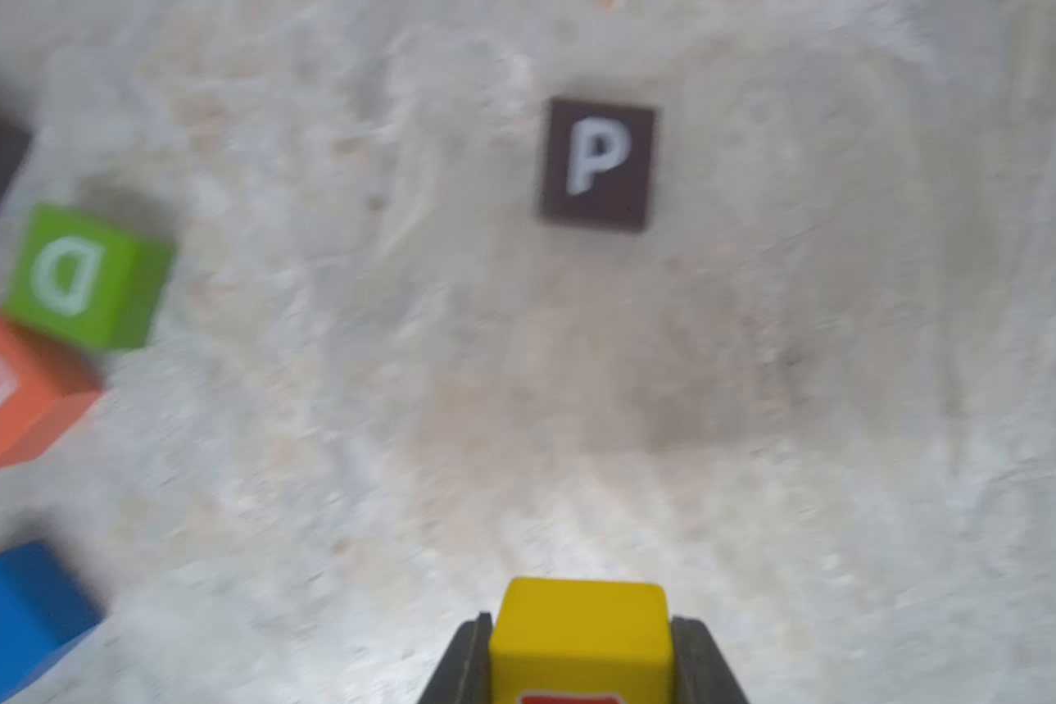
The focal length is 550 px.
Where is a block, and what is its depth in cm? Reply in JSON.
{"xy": [581, 641], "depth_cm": 7.9}
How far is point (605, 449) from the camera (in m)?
0.16
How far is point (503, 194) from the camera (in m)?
0.16
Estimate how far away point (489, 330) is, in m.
0.16
